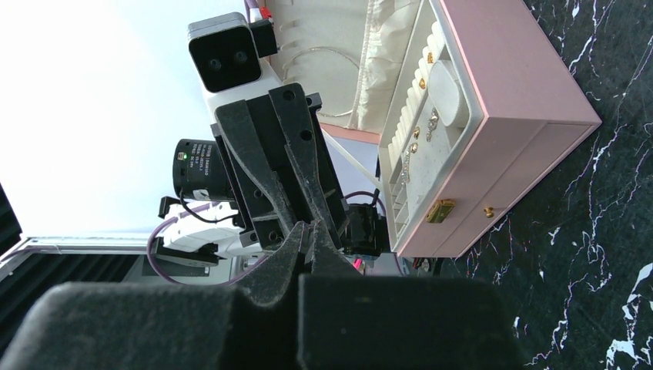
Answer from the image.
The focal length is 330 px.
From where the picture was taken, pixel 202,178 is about 29 cm away.
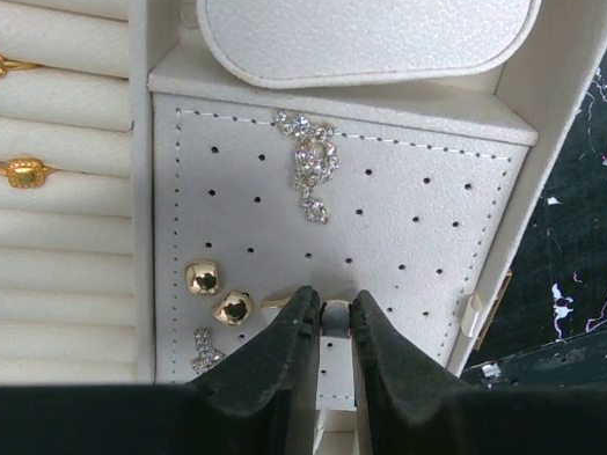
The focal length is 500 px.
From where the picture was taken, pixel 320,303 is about 15 cm away.
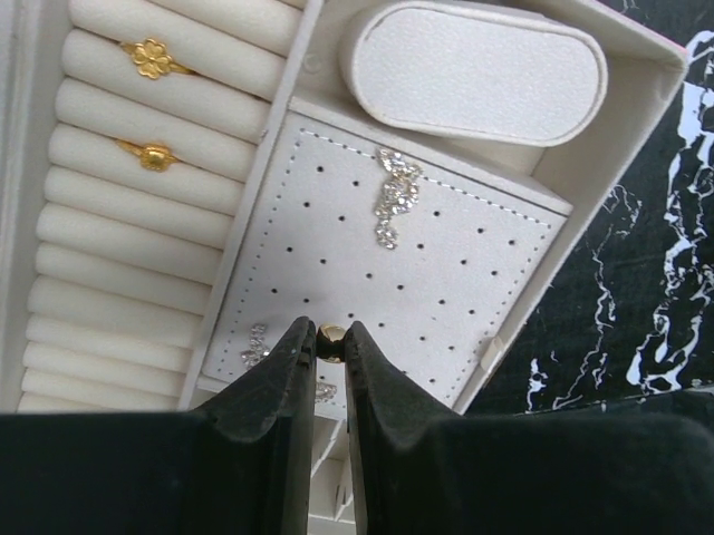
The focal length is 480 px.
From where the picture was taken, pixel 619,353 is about 30 cm away.
